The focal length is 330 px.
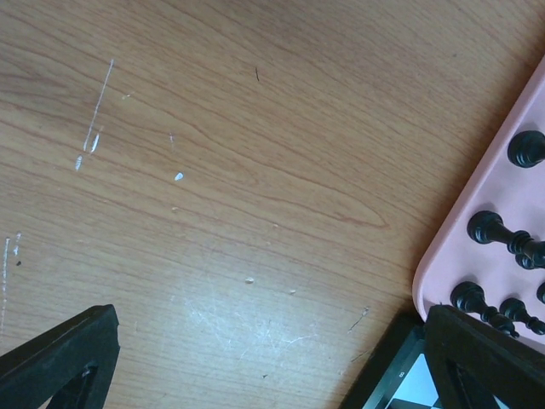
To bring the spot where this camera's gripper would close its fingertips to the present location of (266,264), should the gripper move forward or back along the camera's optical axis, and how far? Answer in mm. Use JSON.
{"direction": "forward", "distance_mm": 72}

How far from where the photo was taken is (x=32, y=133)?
128 millimetres

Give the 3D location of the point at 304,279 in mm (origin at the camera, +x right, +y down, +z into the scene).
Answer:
(18, 38, 174)

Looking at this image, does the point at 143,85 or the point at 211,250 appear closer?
the point at 143,85

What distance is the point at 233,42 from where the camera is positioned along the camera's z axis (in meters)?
0.134

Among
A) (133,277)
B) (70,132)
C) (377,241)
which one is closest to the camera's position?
(70,132)

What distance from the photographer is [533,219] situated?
19.0 cm

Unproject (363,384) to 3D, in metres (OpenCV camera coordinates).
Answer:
(0.057, 0.108, 0.199)

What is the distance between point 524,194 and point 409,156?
7.7 cm

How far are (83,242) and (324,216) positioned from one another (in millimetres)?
111

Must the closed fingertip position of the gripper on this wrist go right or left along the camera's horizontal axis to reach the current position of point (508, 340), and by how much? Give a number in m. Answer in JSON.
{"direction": "right", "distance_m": 0.050}

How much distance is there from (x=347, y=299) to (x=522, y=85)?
0.469 ft

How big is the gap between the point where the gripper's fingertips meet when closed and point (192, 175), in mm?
78

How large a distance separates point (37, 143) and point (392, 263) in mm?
177

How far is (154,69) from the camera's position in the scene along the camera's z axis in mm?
131

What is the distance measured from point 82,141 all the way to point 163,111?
3.4 centimetres

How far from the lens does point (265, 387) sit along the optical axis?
19.1cm

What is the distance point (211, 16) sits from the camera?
0.129 metres

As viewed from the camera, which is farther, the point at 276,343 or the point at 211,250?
the point at 276,343

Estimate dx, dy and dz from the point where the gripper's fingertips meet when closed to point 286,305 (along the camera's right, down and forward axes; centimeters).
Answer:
(0.8, 1.8, 8.2)

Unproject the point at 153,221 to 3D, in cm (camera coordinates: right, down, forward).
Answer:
(-5.2, 0.7, 14.8)

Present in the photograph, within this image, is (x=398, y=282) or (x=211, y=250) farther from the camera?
(x=398, y=282)

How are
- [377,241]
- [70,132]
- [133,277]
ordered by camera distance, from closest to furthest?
[70,132] → [133,277] → [377,241]

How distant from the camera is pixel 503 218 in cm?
18.5

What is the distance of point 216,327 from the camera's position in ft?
0.564

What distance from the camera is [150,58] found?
12.9 cm

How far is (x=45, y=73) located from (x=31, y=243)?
69 mm
